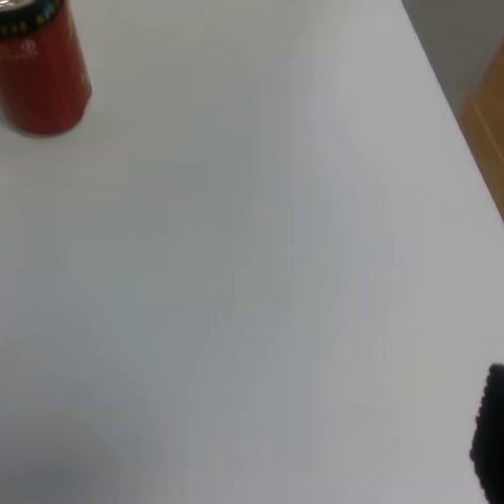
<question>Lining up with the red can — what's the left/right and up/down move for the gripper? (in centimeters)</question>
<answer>9.9 centimetres to the left and 4.3 centimetres up to line up with the red can.</answer>
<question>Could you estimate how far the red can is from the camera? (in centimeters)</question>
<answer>Maybe 37.8 centimetres.</answer>
